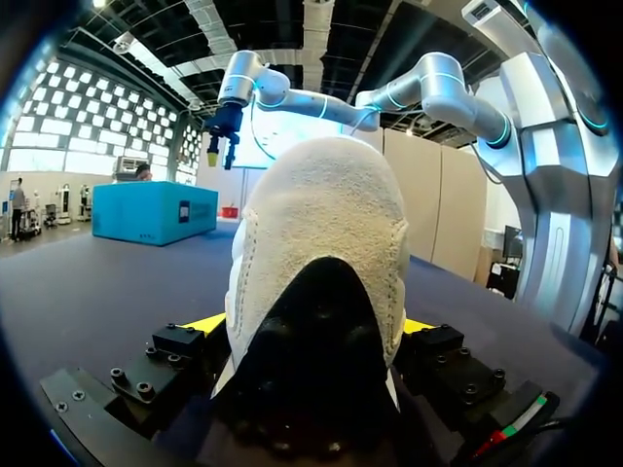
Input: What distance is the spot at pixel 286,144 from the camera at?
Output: I'd say 167cm.
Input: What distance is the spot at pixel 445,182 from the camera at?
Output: I'd say 208cm.
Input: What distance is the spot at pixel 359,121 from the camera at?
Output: I'd say 67cm.
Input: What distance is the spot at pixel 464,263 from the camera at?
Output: I'd say 220cm.
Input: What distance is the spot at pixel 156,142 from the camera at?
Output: I'd say 421cm.
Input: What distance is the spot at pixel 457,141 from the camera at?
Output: I'd say 352cm.
